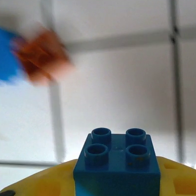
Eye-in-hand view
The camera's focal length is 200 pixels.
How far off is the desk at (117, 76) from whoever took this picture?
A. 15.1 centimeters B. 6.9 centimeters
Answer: A
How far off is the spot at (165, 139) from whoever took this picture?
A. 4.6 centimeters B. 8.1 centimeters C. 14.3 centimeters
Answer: C
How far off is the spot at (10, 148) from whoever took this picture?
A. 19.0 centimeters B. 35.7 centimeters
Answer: A
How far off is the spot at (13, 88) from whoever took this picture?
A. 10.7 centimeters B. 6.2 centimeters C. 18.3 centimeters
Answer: C
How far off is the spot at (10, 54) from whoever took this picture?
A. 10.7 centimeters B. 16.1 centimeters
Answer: B
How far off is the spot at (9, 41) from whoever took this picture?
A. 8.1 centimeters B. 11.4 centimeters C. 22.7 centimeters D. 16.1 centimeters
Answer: D
